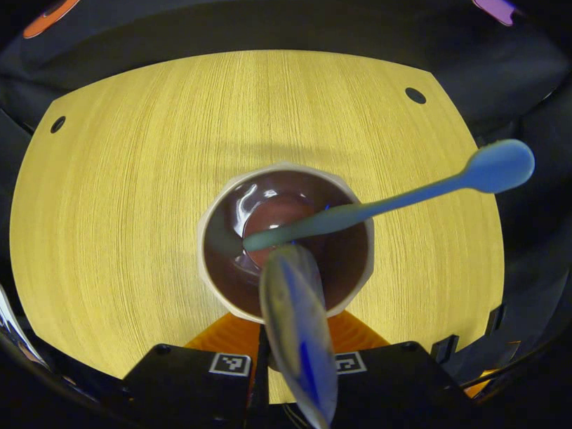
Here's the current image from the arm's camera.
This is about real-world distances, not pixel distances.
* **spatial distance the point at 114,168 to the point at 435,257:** 19.4 inches
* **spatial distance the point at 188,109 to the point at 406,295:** 17.6 inches
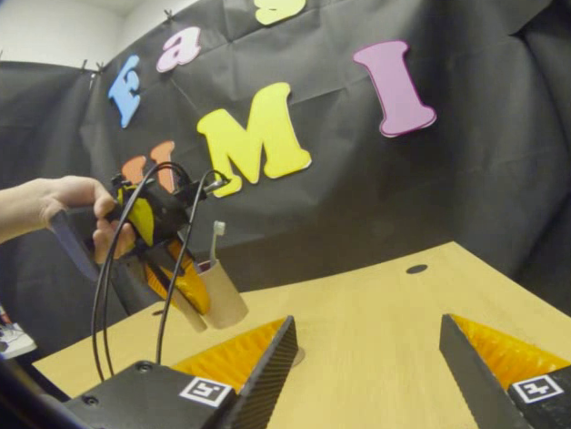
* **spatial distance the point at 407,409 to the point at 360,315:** 11.0 inches
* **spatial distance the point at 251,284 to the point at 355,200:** 17.5 inches
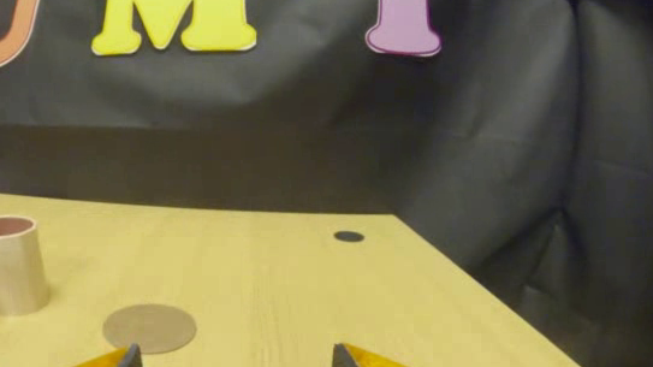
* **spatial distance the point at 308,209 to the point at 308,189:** 1.9 inches
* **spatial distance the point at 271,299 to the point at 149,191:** 17.7 inches
